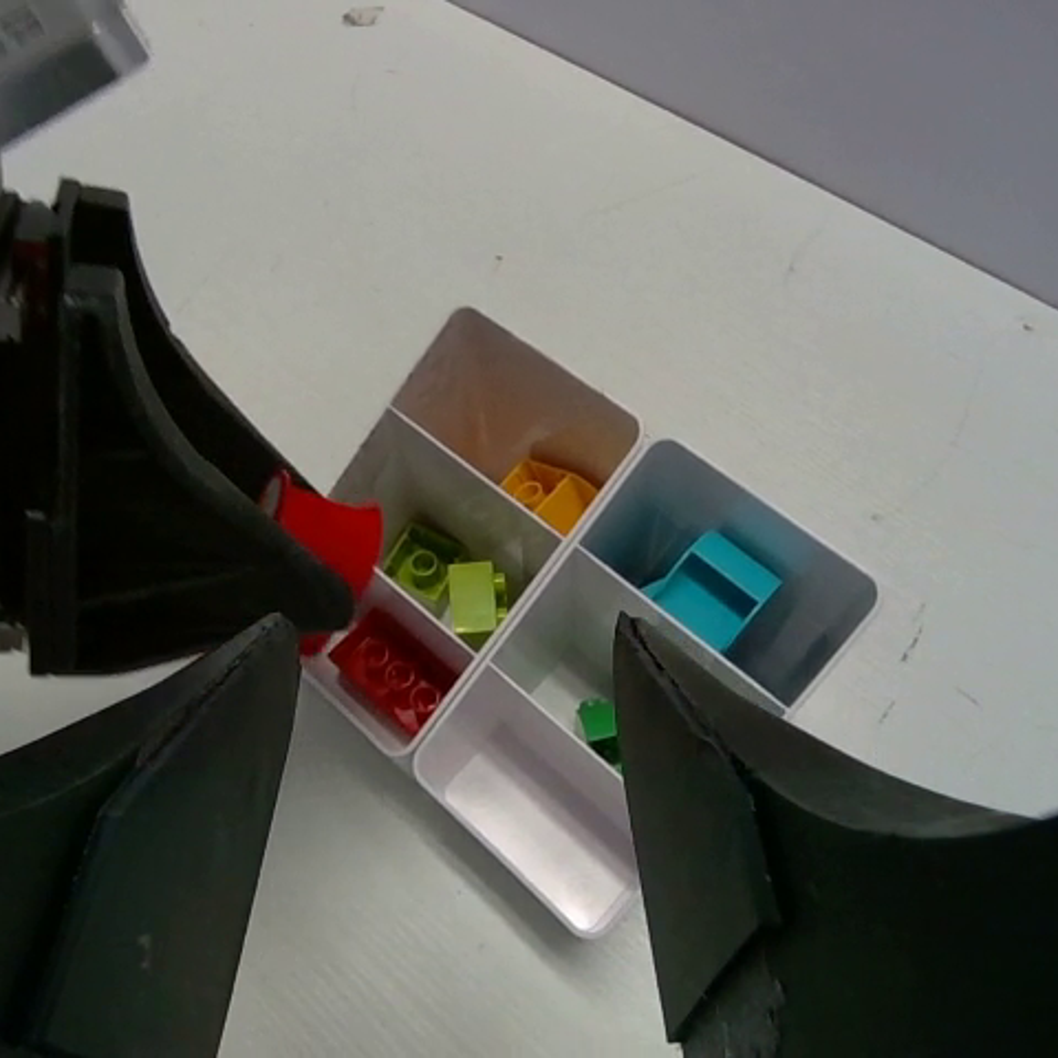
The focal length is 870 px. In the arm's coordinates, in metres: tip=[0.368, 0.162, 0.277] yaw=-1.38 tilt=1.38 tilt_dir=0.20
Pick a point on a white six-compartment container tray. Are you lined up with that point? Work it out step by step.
White six-compartment container tray: pixel (501, 754)
Spot straight below the gripper: (510, 861)
Error right in the picture ≈ -0.003 m
Error up in the picture ≈ 0.045 m
Picture right, in the arm's axes = (cos(yaw), sin(yaw)) = (cos(-1.38), sin(-1.38)) = (0.190, -0.982)
Picture up, in the arm's axes = (-sin(yaw), cos(yaw)) = (0.982, 0.190)
Move = error right × picture right + error up × picture up = -0.003 × (0.190, -0.982) + 0.045 × (0.982, 0.190) = (0.044, 0.011) m
Goal = tip + move = (0.368, 0.162) + (0.044, 0.011) = (0.412, 0.173) m
Distance to move = √(0.044² + 0.011²) = 0.045 m
Lined up (within 0.02 m)? 0.045 ≥ 0.02, so no
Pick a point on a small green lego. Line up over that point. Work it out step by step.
Small green lego: pixel (424, 556)
Spot straight below the gripper: (510, 861)
Error right in the picture ≈ -0.040 m
Error up in the picture ≈ 0.136 m
Picture right, in the arm's axes = (cos(yaw), sin(yaw)) = (cos(-1.38), sin(-1.38)) = (0.190, -0.982)
Picture up, in the arm's axes = (-sin(yaw), cos(yaw)) = (0.982, 0.190)
Move = error right × picture right + error up × picture up = -0.040 × (0.190, -0.982) + 0.136 × (0.982, 0.190) = (0.126, 0.065) m
Goal = tip + move = (0.368, 0.162) + (0.126, 0.065) = (0.494, 0.227) m
Distance to move = √(0.126² + 0.065²) = 0.142 m
Lined up to begin with (within 0.02 m)? 0.142 ≥ 0.02, so no
